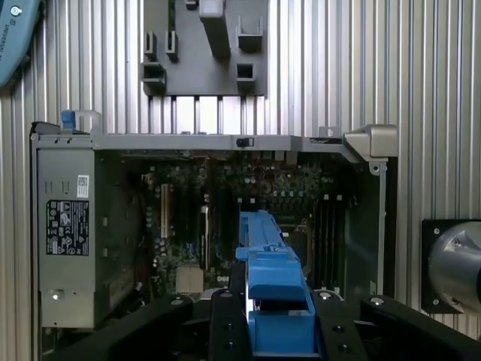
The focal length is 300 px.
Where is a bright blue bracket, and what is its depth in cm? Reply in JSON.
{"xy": [286, 331], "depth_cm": 10.0}
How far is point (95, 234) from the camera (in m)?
0.342
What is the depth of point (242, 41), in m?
0.466
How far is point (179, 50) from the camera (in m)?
0.488
